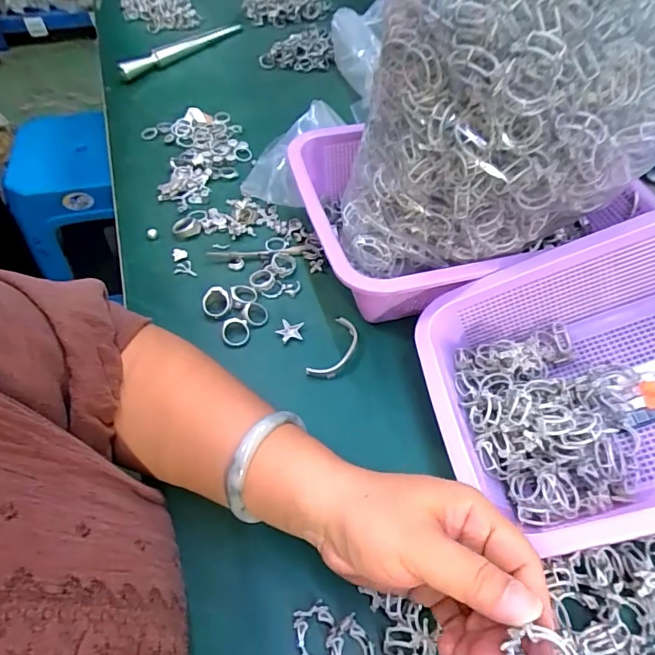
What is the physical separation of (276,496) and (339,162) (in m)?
0.351

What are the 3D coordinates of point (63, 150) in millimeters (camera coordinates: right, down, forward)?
(-551, -366, 1023)

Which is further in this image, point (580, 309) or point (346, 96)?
point (346, 96)

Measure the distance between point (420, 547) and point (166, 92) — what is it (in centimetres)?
68.9

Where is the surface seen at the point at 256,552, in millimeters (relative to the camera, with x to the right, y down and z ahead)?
(-46, 147, 302)

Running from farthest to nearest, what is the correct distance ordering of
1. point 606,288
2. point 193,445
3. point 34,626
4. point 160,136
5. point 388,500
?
1. point 160,136
2. point 606,288
3. point 193,445
4. point 388,500
5. point 34,626

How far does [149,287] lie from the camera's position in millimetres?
450

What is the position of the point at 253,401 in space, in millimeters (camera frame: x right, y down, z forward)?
(-46, 47, 299)

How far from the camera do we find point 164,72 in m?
0.697

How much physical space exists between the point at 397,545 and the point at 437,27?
0.880ft

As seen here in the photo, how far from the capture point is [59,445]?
220mm

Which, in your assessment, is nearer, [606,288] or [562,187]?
[562,187]

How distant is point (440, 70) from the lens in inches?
11.11

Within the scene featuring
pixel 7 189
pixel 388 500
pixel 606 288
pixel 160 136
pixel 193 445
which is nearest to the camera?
pixel 388 500

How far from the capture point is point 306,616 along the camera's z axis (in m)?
0.272

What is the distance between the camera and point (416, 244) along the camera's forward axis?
0.382 metres

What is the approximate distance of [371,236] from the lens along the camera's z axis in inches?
15.40

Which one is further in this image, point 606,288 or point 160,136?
point 160,136

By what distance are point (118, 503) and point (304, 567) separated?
0.418ft

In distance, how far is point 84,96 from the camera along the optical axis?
6.889ft

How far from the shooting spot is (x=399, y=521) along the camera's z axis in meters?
0.214

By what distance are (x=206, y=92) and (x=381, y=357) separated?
501mm

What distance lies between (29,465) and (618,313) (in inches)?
15.65
